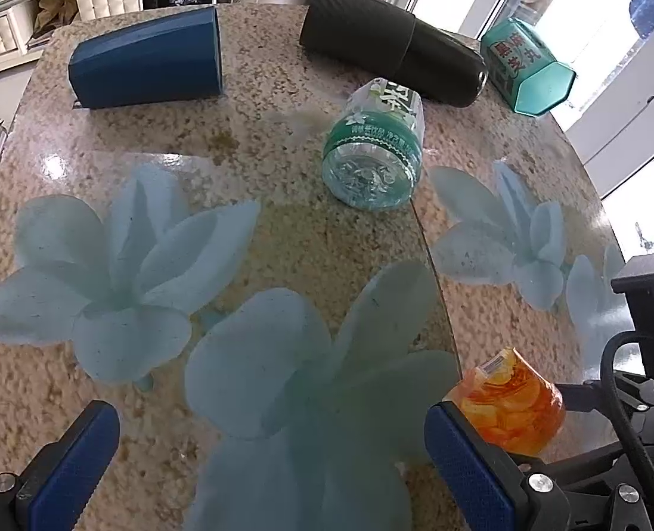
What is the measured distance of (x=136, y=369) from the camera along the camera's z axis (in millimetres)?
175

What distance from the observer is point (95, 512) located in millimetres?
135

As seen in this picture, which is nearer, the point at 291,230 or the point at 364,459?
the point at 364,459

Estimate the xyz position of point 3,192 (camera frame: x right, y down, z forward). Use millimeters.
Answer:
(-236, -63, 190)

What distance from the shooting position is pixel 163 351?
0.602 ft

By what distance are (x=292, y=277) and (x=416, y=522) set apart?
0.173 meters

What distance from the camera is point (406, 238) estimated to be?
25.6 centimetres

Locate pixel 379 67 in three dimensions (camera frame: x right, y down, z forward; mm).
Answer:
(53, -184, 303)

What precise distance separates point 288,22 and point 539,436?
0.436 meters

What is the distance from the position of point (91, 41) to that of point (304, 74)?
189mm

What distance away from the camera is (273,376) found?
0.639ft

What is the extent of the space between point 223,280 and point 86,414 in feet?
0.427

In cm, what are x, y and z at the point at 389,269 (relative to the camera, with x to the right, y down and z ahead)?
(4.2, 0.2, 24.2)

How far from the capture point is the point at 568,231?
32.5cm

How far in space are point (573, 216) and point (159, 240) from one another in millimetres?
405

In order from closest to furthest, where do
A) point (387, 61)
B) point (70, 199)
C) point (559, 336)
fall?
point (70, 199) → point (559, 336) → point (387, 61)

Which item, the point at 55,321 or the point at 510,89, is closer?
the point at 55,321

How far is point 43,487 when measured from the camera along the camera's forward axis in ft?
0.168

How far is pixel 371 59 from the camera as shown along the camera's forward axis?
296 mm

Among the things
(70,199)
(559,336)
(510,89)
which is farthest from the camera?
(510,89)

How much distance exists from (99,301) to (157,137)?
13.0 centimetres

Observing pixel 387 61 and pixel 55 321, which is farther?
pixel 387 61

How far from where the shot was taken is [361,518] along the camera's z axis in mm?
173
